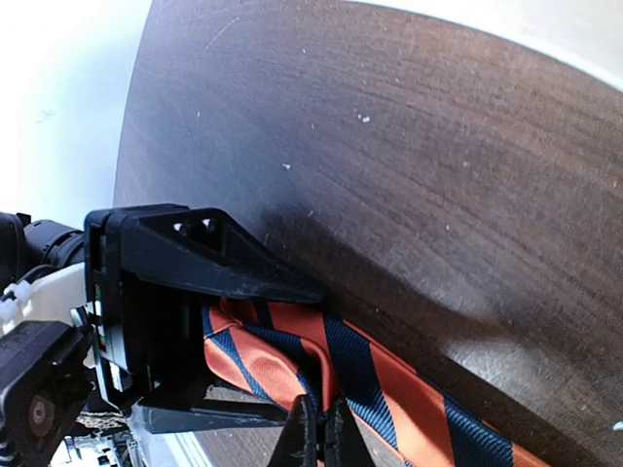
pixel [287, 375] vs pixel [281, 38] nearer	pixel [287, 375]
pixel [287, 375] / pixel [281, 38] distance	156 mm
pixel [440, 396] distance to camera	87 mm
